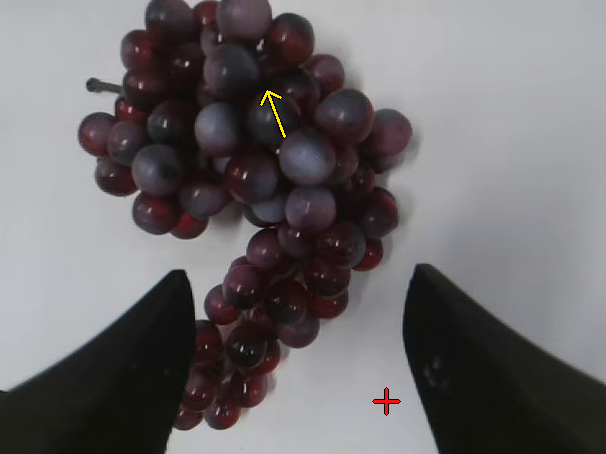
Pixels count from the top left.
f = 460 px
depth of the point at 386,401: 22.8 cm
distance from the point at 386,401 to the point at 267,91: 16.2 cm
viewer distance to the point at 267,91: 14.9 cm
